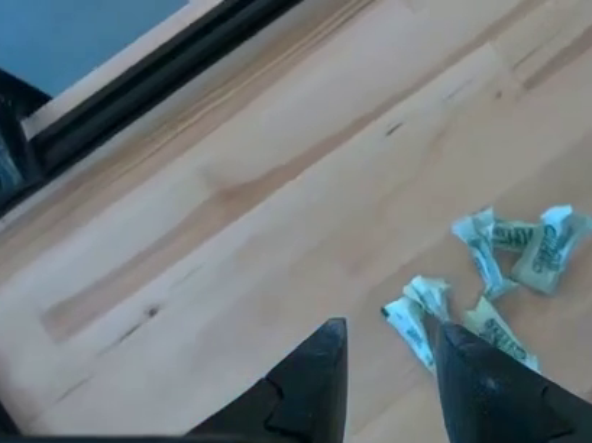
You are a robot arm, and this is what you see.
What's the forward offset of the paper at pixel (x=569, y=226) from the fingertips along the tool axis?
17.2 centimeters
Can you confirm the paper at pixel (x=569, y=226) lies to the right of the end effector?
Yes
